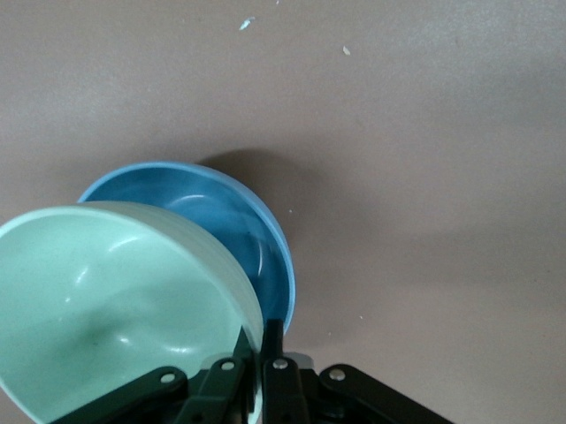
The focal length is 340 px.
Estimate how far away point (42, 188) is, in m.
0.24
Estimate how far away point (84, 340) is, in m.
0.18
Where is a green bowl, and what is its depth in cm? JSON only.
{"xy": [114, 309], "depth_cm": 18.5}
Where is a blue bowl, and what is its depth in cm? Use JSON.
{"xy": [235, 220], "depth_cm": 21.8}
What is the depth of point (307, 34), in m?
0.19
